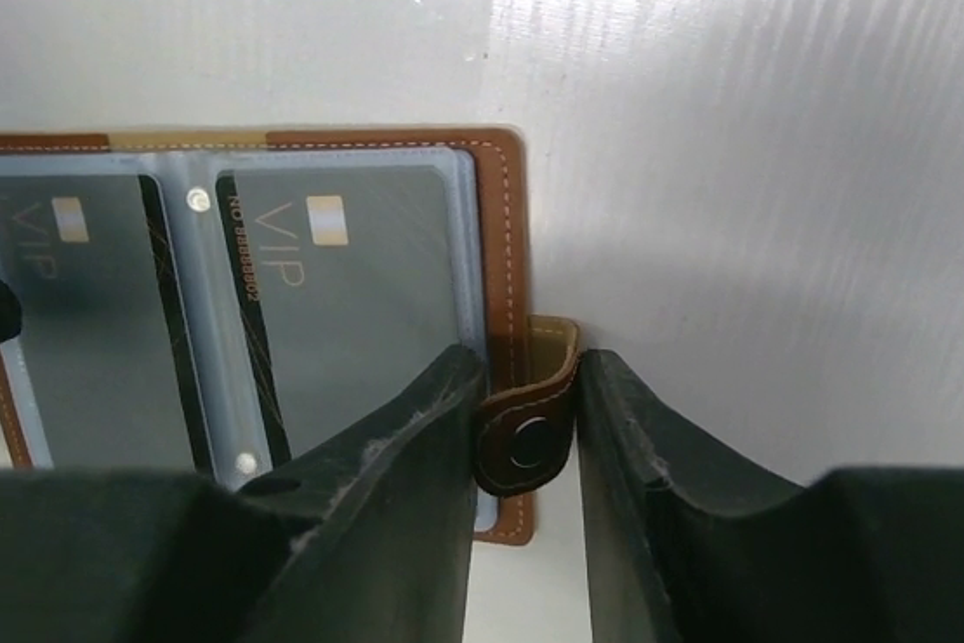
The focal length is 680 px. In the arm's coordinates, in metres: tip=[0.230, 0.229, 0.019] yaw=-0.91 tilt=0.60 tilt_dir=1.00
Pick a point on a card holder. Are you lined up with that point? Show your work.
Card holder: at (528, 412)
Where the gripper would land if lowered straight down: (533, 364)
Offset right in the picture ~ 0.005 m
Offset up in the picture ~ 0.002 m
Picture right, in the arm's axes = (cos(yaw), sin(yaw)) = (cos(-0.91), sin(-0.91)) = (0.614, -0.790)
Picture up, in the arm's axes = (-sin(yaw), cos(yaw)) = (0.790, 0.614)
Move = offset right * picture right + offset up * picture up = 0.005 * (0.614, -0.790) + 0.002 * (0.790, 0.614) = (0.005, -0.003) m
New position = tip + move = (0.230, 0.229) + (0.005, -0.003) = (0.235, 0.226) m
Distance to move = sqrt(0.005**2 + (-0.003)**2) = 0.006 m
Lined up (within 0.02 m)? 0.006 < 0.02, so yes
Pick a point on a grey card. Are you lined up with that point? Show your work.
Grey card: at (80, 240)
Where the gripper would land if lowered straight down: (533, 364)
Offset right in the picture ~ -0.117 m
Offset up in the picture ~ 0.020 m
Picture right, in the arm's axes = (cos(yaw), sin(yaw)) = (cos(-0.91), sin(-0.91)) = (0.614, -0.790)
Picture up, in the arm's axes = (-sin(yaw), cos(yaw)) = (0.790, 0.614)
Move = offset right * picture right + offset up * picture up = -0.117 * (0.614, -0.790) + 0.020 * (0.790, 0.614) = (-0.056, 0.105) m
New position = tip + move = (0.230, 0.229) + (-0.056, 0.105) = (0.174, 0.334) m
Distance to move = sqrt((-0.056)**2 + 0.105**2) = 0.119 m
Lined up (within 0.02 m)? 0.119 >= 0.02, so no
